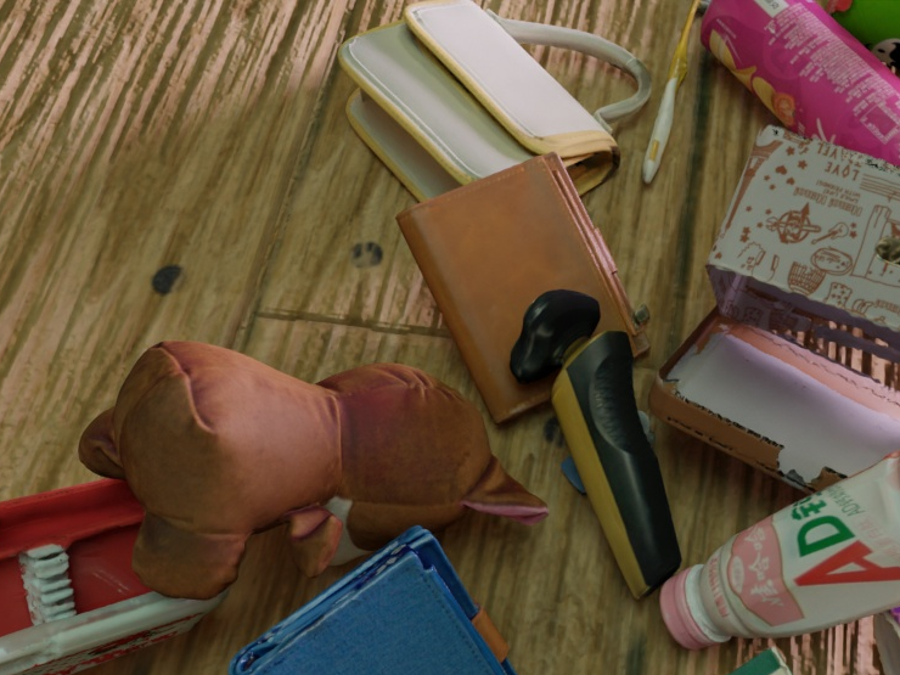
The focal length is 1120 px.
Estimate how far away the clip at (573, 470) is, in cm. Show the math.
Endpoints: (567, 481), (649, 417)
Real size: about 5.8 cm
Apparent size = sqrt((649 - 567)^2 + (481 - 417)^2) = 104 px
Distance = focal length * real size / apparent size = 1120 * 5.8 / 104 = 62.5 cm
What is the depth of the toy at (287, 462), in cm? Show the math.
Endpoints: (78, 447), (546, 512)
Real size: about 23.1 cm
Apparent size = sqrt((546 - 78)^2 + (512 - 447)^2) = 472 px
Distance = focal length * real size / apparent size = 1120 * 23.1 / 472 = 54.8 cm
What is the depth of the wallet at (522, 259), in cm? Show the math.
Endpoints: (448, 191), (548, 401)
Real size: about 13.3 cm
Apparent size = sqrt((548 - 448)^2 + (401 - 191)^2) = 233 px
Distance = focal length * real size / apparent size = 1120 * 13.3 / 233 = 63.9 cm
